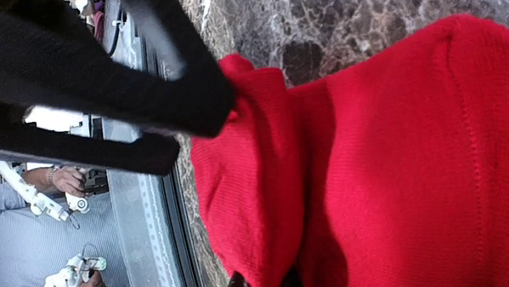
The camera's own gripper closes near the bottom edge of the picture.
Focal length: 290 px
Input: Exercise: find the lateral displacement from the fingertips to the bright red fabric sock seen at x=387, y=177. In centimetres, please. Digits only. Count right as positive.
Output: 2.6
